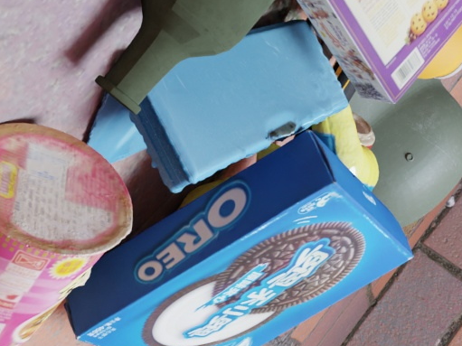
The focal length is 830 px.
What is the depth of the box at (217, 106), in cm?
63.3
